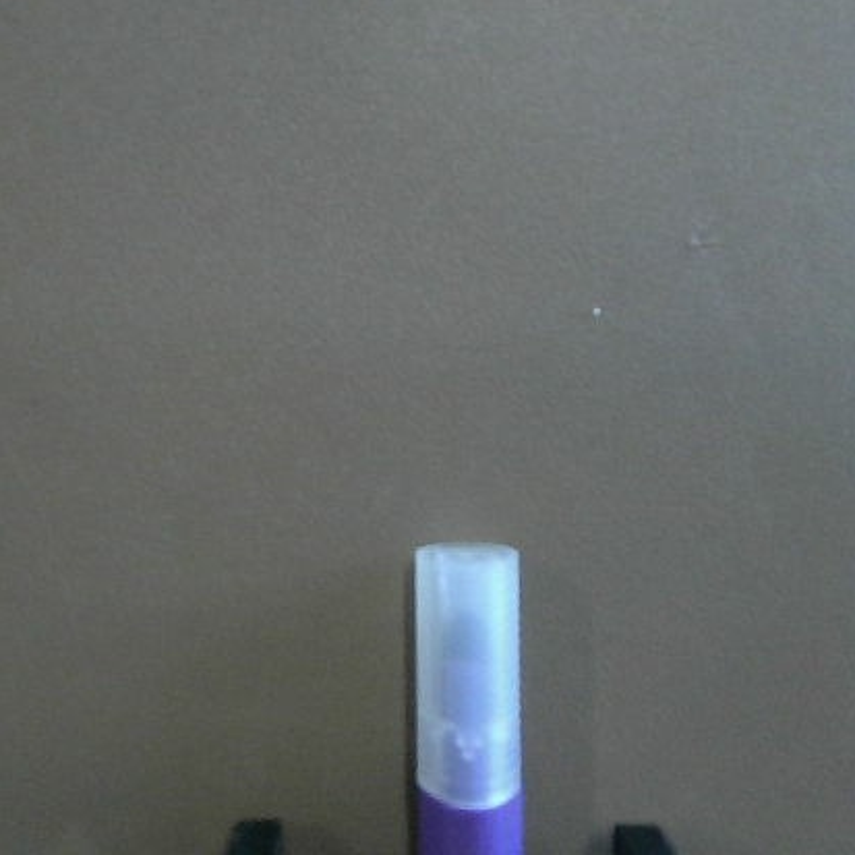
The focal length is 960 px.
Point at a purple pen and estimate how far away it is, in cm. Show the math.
Location: (468, 657)
Opposite edges: (417, 699), (518, 699)
Apparent span = 518 − 417 = 101 px
Real span ≈ 1.5 cm
Distance = focal length × real span / apparent span = 960 × 1.5 / 101 = 14.3 cm
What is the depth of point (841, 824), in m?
0.15
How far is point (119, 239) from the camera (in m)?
0.15
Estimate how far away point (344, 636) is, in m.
0.15
